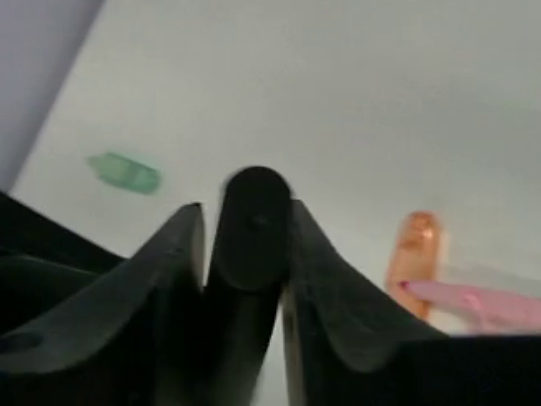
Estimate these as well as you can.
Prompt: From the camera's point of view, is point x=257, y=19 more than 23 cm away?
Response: Yep

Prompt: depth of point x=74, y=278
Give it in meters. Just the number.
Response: 0.171

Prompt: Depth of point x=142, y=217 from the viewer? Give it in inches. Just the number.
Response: 21.2

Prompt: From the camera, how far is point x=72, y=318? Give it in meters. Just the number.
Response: 0.085

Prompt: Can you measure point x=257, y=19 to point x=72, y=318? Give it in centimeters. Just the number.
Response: 45.1

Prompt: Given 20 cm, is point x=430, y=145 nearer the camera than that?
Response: Nope

